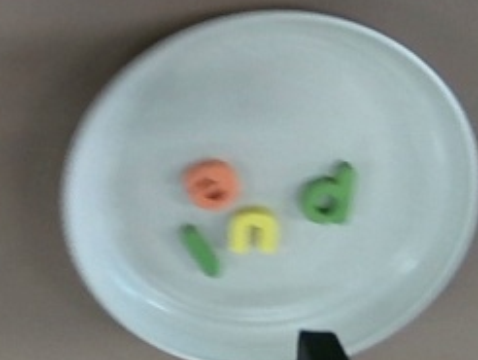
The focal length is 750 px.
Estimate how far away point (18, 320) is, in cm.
42.3
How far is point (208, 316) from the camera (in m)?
0.401
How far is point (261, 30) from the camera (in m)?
0.341
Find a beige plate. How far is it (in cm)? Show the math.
Position in the image: (146, 187)
Edges: (66, 242), (474, 137)
Apparent span = √((474 - 66)² + (242 - 137)²) = 421 px
Actual span ≈ 19.9 cm
Depth = focal length × actual span / apparent span = 750 × 19.9 / 421 = 35.5 cm
